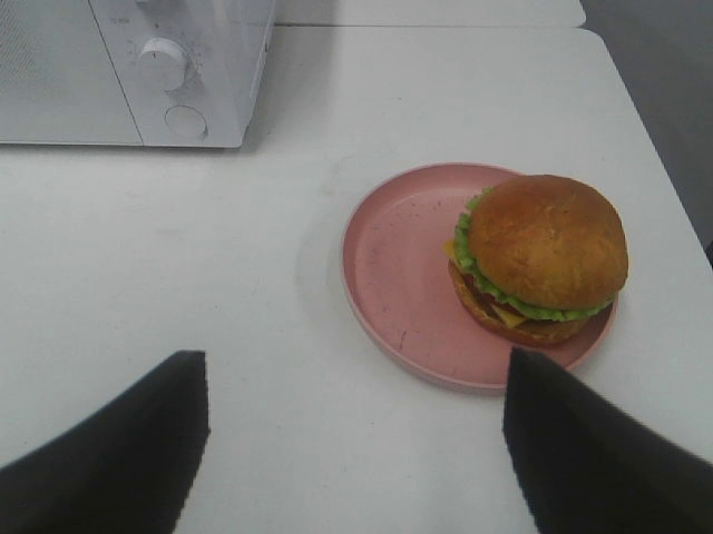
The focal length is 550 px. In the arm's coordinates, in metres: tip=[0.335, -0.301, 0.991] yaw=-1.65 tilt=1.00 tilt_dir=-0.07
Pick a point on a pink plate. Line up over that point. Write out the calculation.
Pink plate: at (391, 273)
Going straight down, the gripper lands: below the picture
Offset right in the picture: about 0.034 m
Offset up in the picture: about 0.200 m
Picture right, in the arm's axes = (cos(yaw), sin(yaw)) = (cos(-1.65), sin(-1.65)) = (-0.079, -0.997)
Picture up, in the arm's axes = (-sin(yaw), cos(yaw)) = (0.997, -0.079)
Move = offset right * picture right + offset up * picture up = 0.034 * (-0.079, -0.997) + 0.200 * (0.997, -0.079) = (0.197, -0.050) m
Goal = tip + move = (0.335, -0.301) + (0.197, -0.050) = (0.532, -0.351) m
Length of the move = sqrt(0.197^2 + (-0.050)^2) = 0.203 m
Lined up already (within 0.02 m)? 0.203 >= 0.02, so no
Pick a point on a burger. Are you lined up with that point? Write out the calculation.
Burger: at (539, 258)
Going straight down, the gripper lands: below the picture
Offset right in the picture: about 0.117 m
Offset up in the picture: about 0.152 m
Picture right, in the arm's axes = (cos(yaw), sin(yaw)) = (cos(-1.65), sin(-1.65)) = (-0.079, -0.997)
Picture up, in the arm's axes = (-sin(yaw), cos(yaw)) = (0.997, -0.079)
Move = offset right * picture right + offset up * picture up = 0.117 * (-0.079, -0.997) + 0.152 * (0.997, -0.079) = (0.142, -0.129) m
Goal = tip + move = (0.335, -0.301) + (0.142, -0.129) = (0.477, -0.430) m
Length of the move = sqrt(0.142^2 + (-0.129)^2) = 0.192 m
Lined up (within 0.02 m)? 0.192 >= 0.02, so no
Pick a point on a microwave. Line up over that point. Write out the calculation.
Microwave: at (216, 49)
Going straight down, the gripper lands: below the picture
Offset right in the picture: about -0.105 m
Offset up in the picture: about 0.346 m
Picture right, in the arm's axes = (cos(yaw), sin(yaw)) = (cos(-1.65), sin(-1.65)) = (-0.079, -0.997)
Picture up, in the arm's axes = (-sin(yaw), cos(yaw)) = (0.997, -0.079)
Move = offset right * picture right + offset up * picture up = -0.105 * (-0.079, -0.997) + 0.346 * (0.997, -0.079) = (0.353, 0.077) m
Goal = tip + move = (0.335, -0.301) + (0.353, 0.077) = (0.688, -0.224) m
Length of the move = sqrt(0.353^2 + 0.077^2) = 0.361 m
Lined up already (within 0.02 m)? 0.361 >= 0.02, so no
